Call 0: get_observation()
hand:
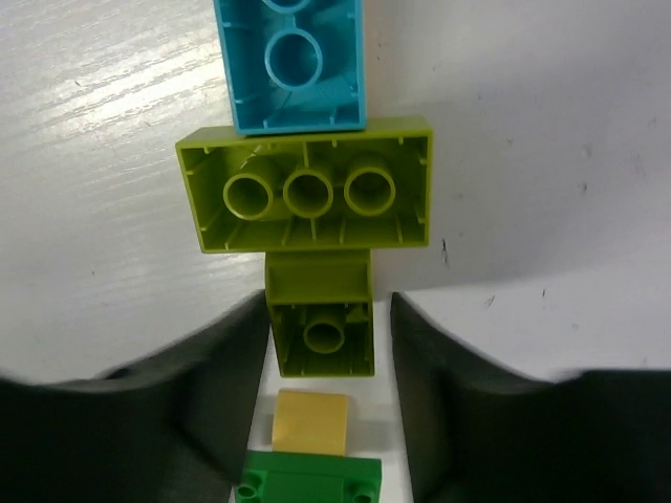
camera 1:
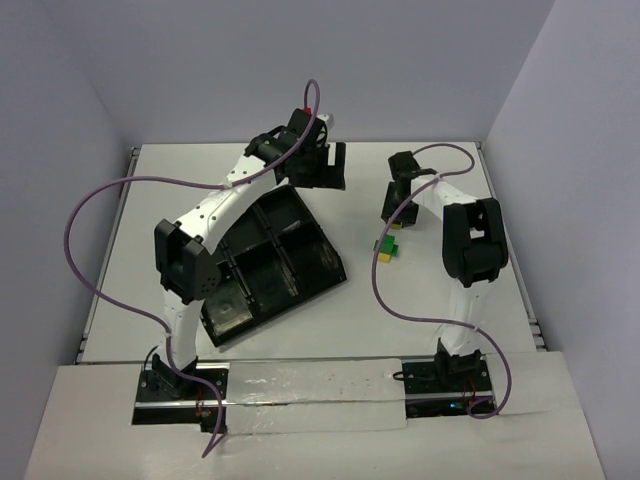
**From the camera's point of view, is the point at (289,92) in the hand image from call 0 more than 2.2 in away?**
Yes.

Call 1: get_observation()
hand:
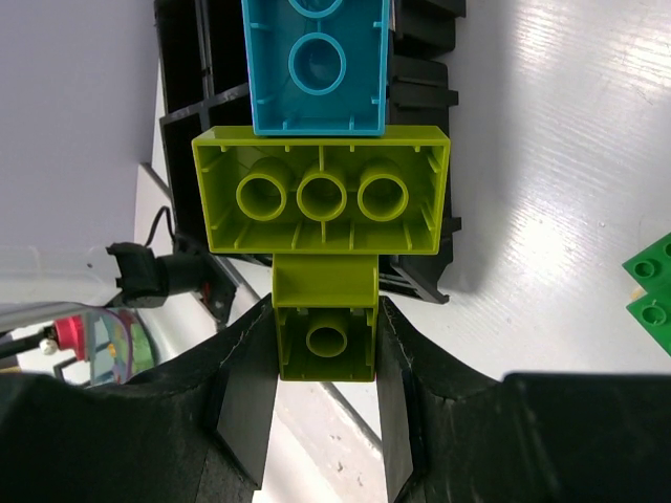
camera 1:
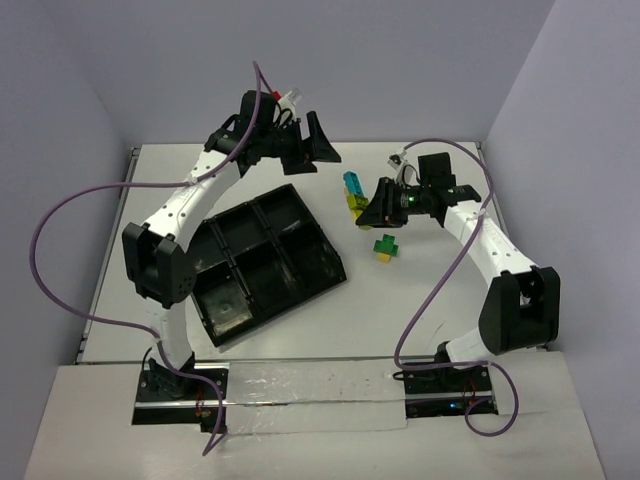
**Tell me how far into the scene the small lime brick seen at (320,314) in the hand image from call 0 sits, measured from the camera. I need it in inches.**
5.2 in.

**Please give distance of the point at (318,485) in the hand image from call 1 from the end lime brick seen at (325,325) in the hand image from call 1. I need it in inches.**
18.4 in.

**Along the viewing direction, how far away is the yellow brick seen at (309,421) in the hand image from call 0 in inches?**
7.2 in.

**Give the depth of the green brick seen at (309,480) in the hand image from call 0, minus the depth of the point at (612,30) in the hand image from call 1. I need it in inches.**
-2.1 in.

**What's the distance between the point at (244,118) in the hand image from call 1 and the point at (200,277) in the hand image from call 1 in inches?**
11.7 in.

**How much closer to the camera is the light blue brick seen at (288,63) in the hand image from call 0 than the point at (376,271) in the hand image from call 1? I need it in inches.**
1.1 in.

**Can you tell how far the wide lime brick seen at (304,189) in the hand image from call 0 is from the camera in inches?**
4.5 in.

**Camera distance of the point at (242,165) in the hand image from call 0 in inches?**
4.5 in.

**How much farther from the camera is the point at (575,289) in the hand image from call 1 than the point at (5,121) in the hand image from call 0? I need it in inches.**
5.0 in.

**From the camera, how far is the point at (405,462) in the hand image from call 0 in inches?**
7.9 in.

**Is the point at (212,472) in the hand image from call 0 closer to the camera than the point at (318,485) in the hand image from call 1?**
Yes.

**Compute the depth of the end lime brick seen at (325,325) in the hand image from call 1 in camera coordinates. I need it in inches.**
5.3 in.

